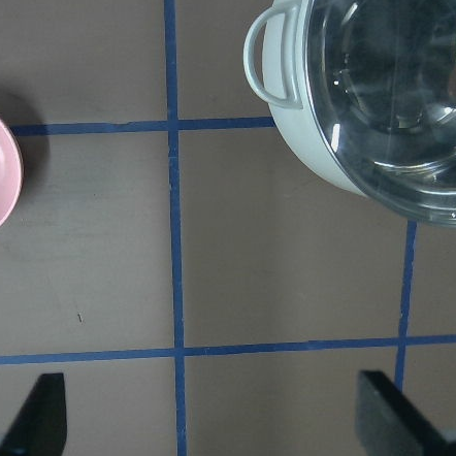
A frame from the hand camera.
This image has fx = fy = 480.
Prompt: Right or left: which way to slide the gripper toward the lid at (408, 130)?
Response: right

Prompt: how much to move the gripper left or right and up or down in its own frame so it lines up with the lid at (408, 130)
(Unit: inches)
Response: 7.6 inches right, 4.0 inches up

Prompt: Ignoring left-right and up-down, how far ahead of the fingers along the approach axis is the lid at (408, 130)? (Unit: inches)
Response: approx. 10.4 inches

